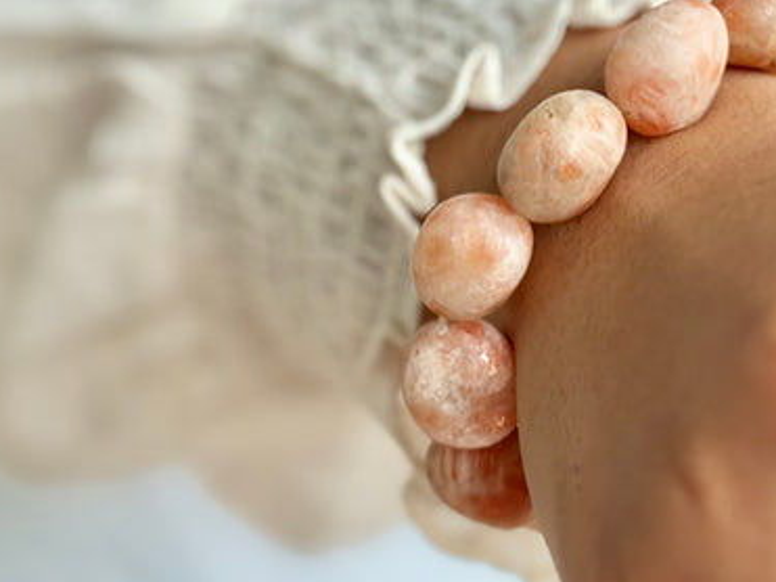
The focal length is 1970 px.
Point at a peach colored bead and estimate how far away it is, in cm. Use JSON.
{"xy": [668, 65], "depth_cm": 21.5}
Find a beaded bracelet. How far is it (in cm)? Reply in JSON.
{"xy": [574, 183], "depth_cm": 21.6}
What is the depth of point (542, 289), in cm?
22.2
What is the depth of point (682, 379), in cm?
19.6
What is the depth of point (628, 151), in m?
0.224
